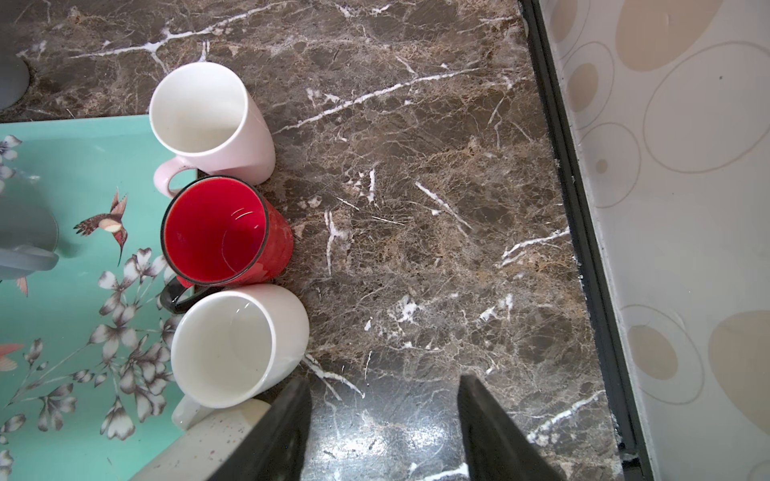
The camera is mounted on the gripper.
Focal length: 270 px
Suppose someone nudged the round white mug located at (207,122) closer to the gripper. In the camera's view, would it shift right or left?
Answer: Right
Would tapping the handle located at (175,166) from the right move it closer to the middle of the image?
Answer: No
